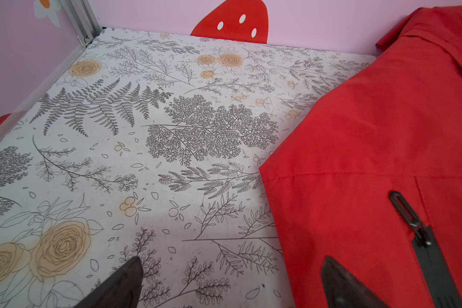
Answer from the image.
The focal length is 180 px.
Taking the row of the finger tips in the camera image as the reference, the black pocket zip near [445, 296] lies below it.
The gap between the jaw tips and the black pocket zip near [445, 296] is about 0.16 m.
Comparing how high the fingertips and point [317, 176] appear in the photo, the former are lower.
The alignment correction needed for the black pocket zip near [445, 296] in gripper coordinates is 0.15 m right and 0.05 m down.
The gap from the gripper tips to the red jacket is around 0.21 m.
